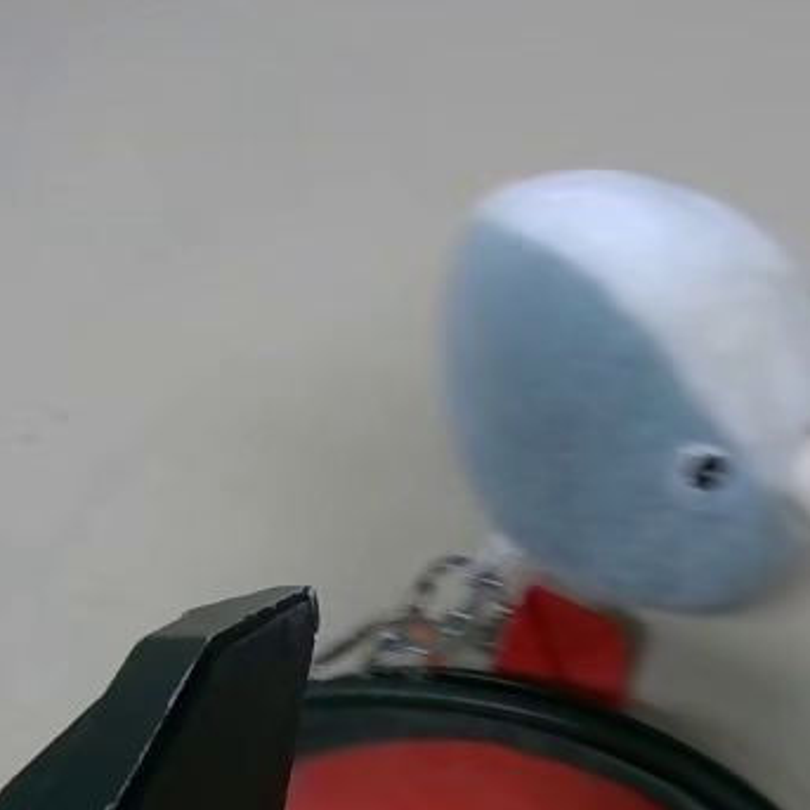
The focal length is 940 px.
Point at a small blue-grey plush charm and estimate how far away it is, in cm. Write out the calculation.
Position in the image: (655, 381)
Endpoints: (588, 174), (715, 607)
Size in pixels = √((715 - 588)² + (607 - 174)²) = 451 px
Actual size ≈ 7.8 cm
Distance from the camera = focal length × actual size / size in pixels = 940 × 7.8 / 451 = 16.3 cm
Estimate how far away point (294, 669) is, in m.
0.10
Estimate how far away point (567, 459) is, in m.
0.16
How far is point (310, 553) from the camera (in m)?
0.21
